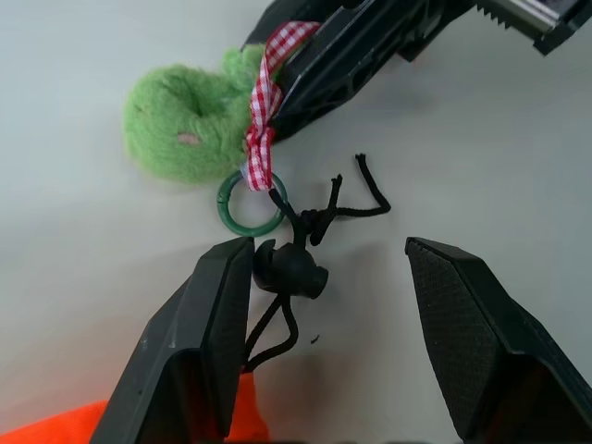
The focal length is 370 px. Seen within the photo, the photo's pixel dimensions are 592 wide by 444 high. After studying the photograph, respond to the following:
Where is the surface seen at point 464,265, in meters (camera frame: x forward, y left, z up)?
(0.076, -0.035, -0.009)

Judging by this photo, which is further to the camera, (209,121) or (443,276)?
(209,121)

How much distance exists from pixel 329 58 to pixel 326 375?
0.301 feet

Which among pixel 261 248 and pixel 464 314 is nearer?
pixel 464 314

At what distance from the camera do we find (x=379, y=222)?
0.13 m

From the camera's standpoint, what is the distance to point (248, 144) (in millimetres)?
110

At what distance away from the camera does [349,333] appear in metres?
0.11

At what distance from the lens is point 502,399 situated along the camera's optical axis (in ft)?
0.21

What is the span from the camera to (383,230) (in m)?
0.12

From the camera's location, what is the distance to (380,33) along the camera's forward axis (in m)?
0.11

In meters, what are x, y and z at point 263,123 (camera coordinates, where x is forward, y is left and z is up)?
(0.106, 0.009, 0.029)

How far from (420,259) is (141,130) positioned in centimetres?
8.7

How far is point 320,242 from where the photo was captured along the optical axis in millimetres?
121

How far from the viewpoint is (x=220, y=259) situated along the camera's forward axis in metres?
0.08

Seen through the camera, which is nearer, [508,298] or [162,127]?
[508,298]

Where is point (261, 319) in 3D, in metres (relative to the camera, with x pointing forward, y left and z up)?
(0.108, 0.010, -0.028)

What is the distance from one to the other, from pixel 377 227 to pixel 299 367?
5.3 cm

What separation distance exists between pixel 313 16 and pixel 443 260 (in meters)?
0.09

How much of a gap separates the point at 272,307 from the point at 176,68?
78 millimetres

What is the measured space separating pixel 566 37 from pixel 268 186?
0.09 metres

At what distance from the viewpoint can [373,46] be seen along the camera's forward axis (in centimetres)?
10.8
